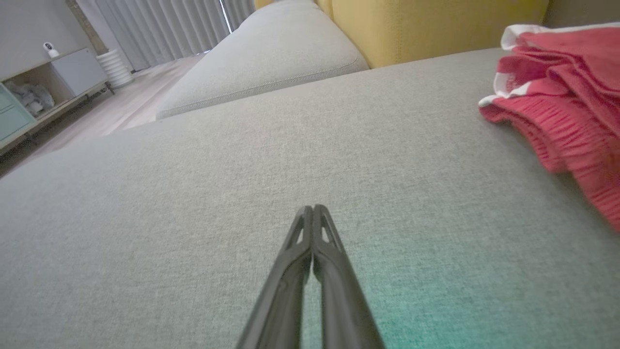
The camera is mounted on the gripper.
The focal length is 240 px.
How far into the scene is point <262, 76>, counting from the camera?
21.5 inches

Now find how far point <203, 78> is from point <262, 76>.
6.9 inches

Quick one: depth of point <416, 287>?
4.6 inches

I need the depth offset of point <347, 143> relative to point <231, 336>, please.
3.2 inches

How far away from the viewer does point <203, 78> sit?
23.8 inches

please estimate depth for point <148, 290>
5.8 inches

Along the viewing direction, how far away is point <209, 176>?
8.3 inches

How much distance lies between point <347, 143> and point <416, 287>, point to point?
4.9 inches

